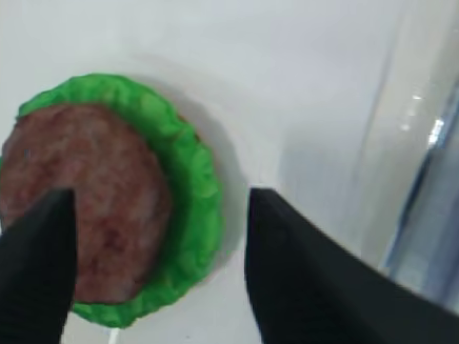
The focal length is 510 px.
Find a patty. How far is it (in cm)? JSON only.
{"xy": [80, 147], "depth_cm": 21.8}
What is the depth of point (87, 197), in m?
0.214
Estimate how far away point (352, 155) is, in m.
0.222
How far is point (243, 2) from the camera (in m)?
0.235
